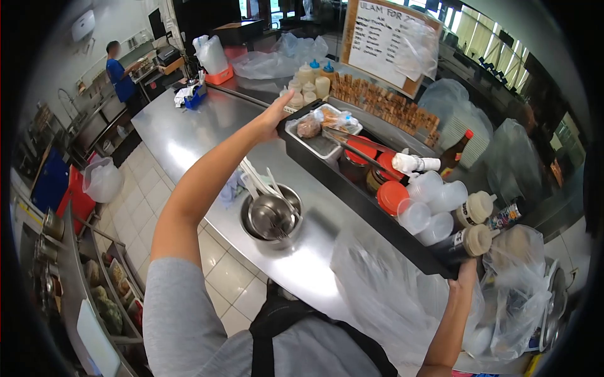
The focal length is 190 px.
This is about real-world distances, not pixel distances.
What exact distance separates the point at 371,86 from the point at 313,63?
0.983ft

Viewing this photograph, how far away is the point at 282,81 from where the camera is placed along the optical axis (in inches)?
45.78

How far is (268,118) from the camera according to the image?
34.2 centimetres

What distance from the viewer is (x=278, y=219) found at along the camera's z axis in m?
0.569

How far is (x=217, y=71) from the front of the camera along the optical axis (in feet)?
3.242

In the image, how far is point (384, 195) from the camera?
32.5 centimetres

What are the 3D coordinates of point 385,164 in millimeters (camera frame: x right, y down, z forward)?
(158, -47, 353)

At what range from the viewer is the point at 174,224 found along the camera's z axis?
20.2 centimetres

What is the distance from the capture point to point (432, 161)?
13.50 inches

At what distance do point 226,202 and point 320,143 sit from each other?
436 mm

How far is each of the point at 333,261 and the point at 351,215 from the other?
14.5 cm

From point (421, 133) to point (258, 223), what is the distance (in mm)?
657

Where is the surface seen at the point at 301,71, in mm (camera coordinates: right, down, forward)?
(-14, -498, 710)

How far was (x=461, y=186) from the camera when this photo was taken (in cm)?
26.4

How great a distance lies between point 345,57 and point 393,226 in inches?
24.10

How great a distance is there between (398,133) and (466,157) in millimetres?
438

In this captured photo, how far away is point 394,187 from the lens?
0.335m

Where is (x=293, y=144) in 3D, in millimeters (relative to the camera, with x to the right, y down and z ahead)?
(-26, -100, 426)
